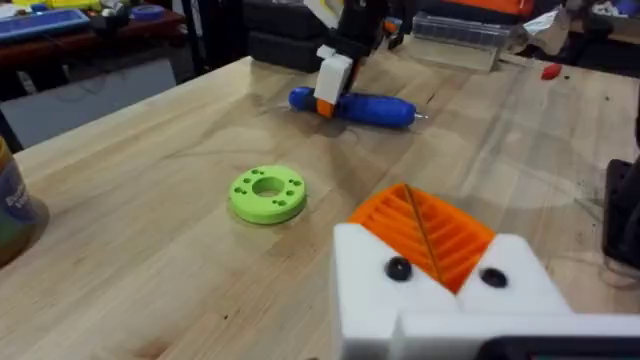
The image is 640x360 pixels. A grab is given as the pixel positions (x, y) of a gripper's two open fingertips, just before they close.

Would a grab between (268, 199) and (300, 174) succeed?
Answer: Yes

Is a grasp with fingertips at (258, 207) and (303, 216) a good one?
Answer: No

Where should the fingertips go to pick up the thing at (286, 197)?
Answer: [[249, 237], [269, 194]]

